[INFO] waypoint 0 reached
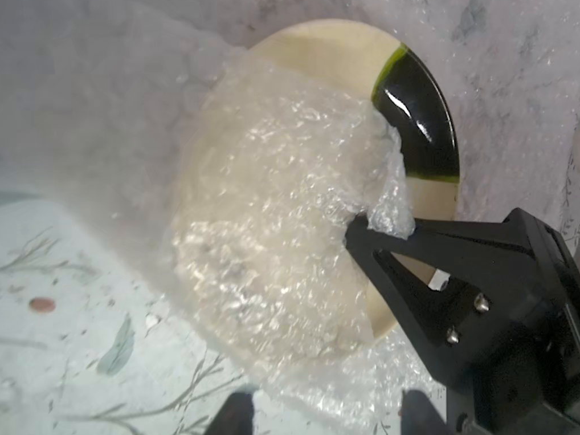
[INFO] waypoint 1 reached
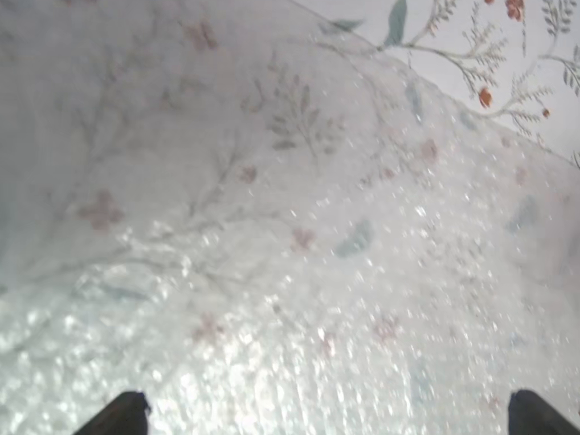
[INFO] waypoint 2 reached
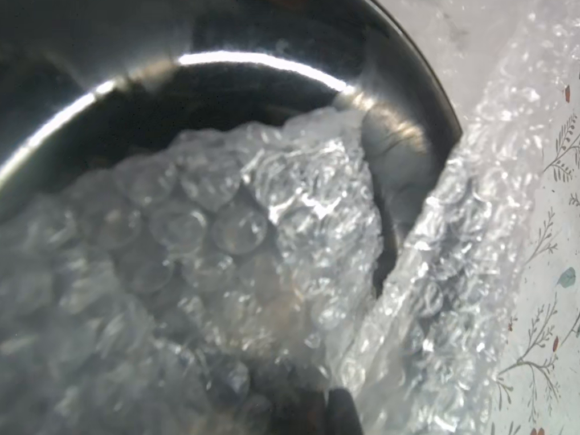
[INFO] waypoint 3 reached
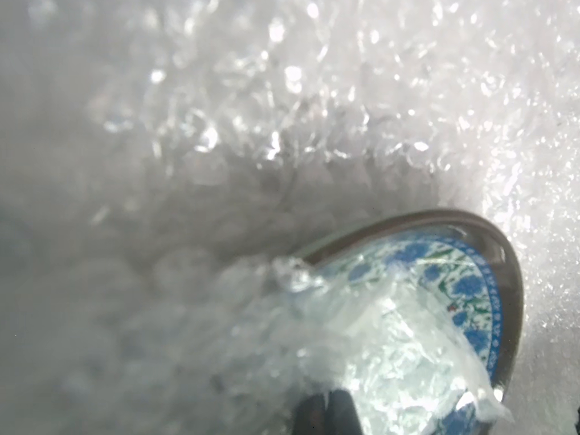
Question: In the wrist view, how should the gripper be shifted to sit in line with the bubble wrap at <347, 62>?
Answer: Shift it 0.0 in to the right and 3.0 in up.

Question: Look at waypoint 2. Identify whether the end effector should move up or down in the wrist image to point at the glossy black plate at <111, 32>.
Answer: The gripper should go up.

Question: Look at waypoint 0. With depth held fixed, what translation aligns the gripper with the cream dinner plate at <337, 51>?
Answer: 0.1 in to the left and 2.5 in up should do it.

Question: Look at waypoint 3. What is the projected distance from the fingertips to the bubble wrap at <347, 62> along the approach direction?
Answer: 0.5 in from the fingertips.

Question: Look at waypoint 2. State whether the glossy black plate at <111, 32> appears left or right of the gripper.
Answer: Left, as far as I can tell.

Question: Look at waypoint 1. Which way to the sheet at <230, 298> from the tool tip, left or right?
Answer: Left.

